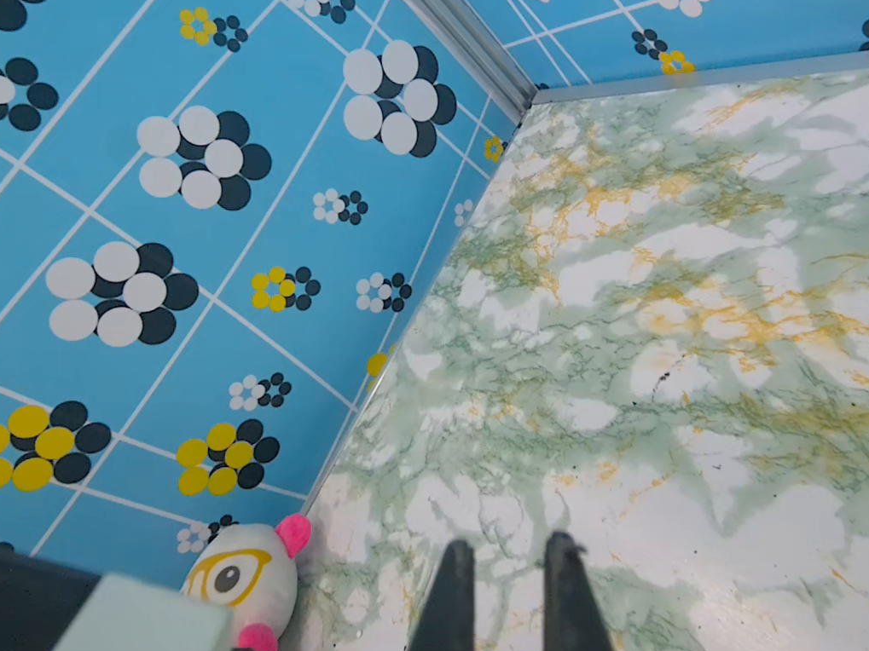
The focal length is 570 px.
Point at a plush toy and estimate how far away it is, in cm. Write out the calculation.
Location: (244, 576)
Opposite edges: (198, 557), (295, 595)
Apparent size = sqrt((295 - 198)^2 + (595 - 557)^2) = 104 px
Real size: about 9.5 cm
Distance = focal length * real size / apparent size = 570 * 9.5 / 104 = 52.1 cm
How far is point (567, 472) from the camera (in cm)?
40.4
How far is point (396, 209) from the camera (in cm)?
69.4
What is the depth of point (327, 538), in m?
0.540
